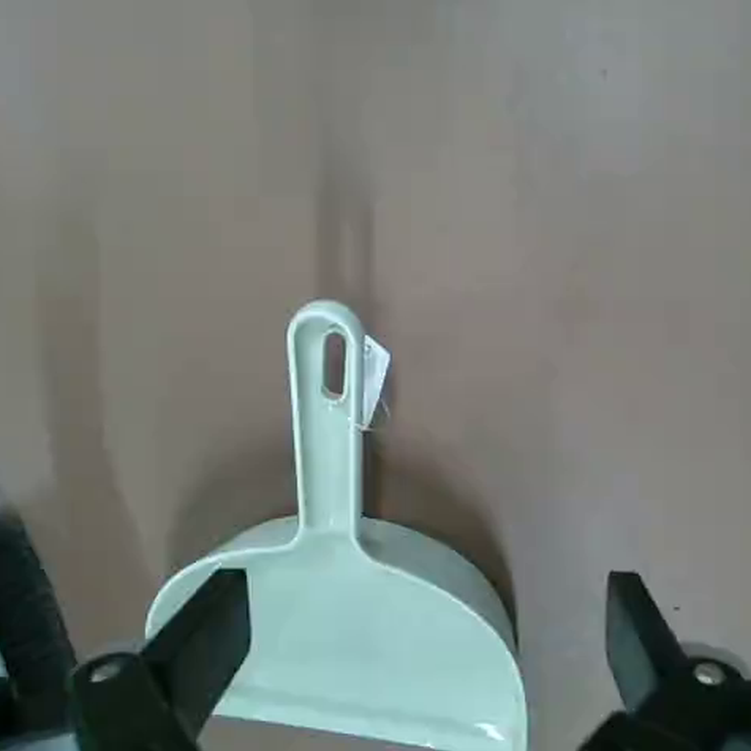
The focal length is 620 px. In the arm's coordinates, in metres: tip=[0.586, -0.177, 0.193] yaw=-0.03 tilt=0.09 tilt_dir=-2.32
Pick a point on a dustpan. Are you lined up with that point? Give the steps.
Dustpan: pixel (383, 637)
Where the gripper would land: (476, 404)
Error right in the picture: about -0.059 m
Error up in the picture: about -0.150 m
Picture right, in the arm's axes = (cos(yaw), sin(yaw)) = (cos(-0.03), sin(-0.03)) = (1.000, -0.030)
Picture up, in the arm's axes = (-sin(yaw), cos(yaw)) = (0.030, 1.000)
Move = error right * picture right + error up * picture up = -0.059 * (1.000, -0.030) + (-0.150) * (0.030, 1.000) = (-0.064, -0.148) m
Goal = tip + move = (0.586, -0.177) + (-0.064, -0.148) = (0.522, -0.325) m
Distance to move = sqrt((-0.064)^2 + (-0.148)^2) = 0.161 m
Lined up (within 0.02 m)? 0.161 >= 0.02, so no
